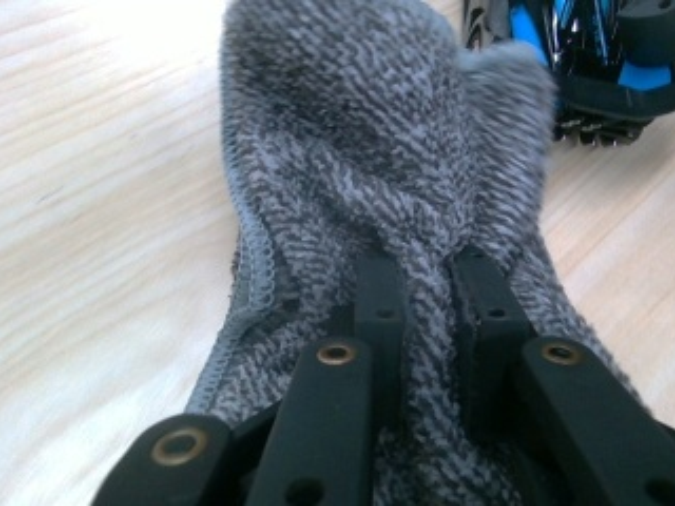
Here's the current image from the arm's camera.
Find the distance between the sock located at [372, 138] and the camera.
About 0.087 m
depth of the surface at [70, 159]
About 0.141 m
how far the sock located at [372, 138] from the surface at [237, 102]
About 0.029 m
So how far away from us is the surface at [237, 102] in this picture?
About 0.095 m
How much distance separates the camera from the surface at [374, 285]?
About 0.080 m
How far does the camera sit from the surface at [574, 407]?
About 0.055 m
Estimate the distance that separates the surface at [638, 119] and the surface at [631, 163].
About 0.037 m
